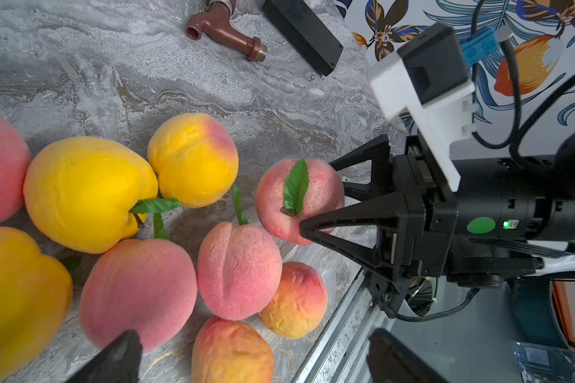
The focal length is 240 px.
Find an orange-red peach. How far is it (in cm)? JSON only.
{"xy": [231, 354], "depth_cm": 18.7}
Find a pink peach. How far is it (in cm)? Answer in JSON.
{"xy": [239, 261], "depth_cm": 18.6}
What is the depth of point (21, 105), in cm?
20.1
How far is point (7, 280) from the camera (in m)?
0.129
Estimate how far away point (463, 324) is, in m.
0.457
